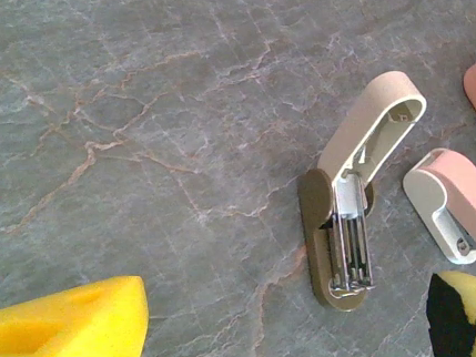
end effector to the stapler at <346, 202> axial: 10.0 cm
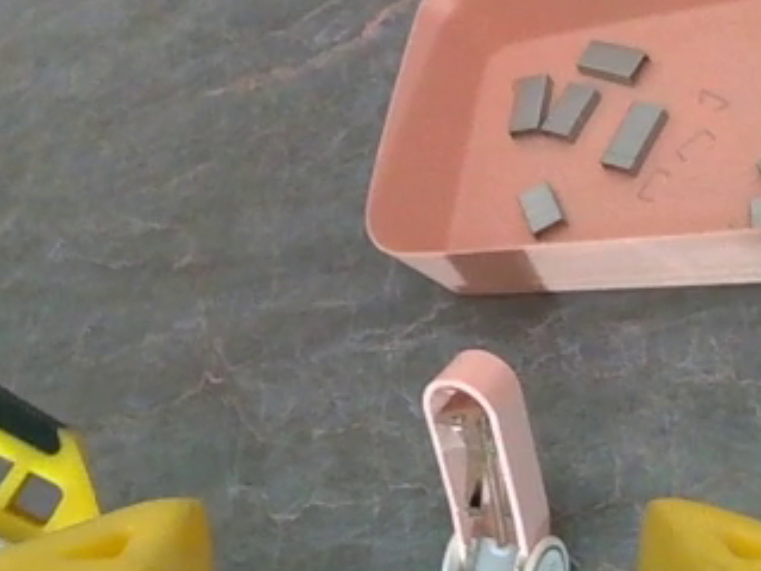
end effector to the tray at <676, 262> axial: 16.8 cm
